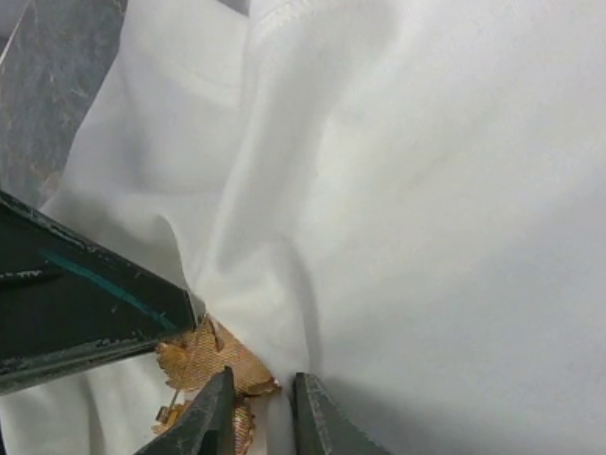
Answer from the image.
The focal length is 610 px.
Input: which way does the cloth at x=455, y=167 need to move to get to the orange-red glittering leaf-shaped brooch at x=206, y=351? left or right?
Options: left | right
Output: left
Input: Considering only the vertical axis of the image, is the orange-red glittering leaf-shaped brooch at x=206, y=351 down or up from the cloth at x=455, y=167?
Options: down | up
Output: down
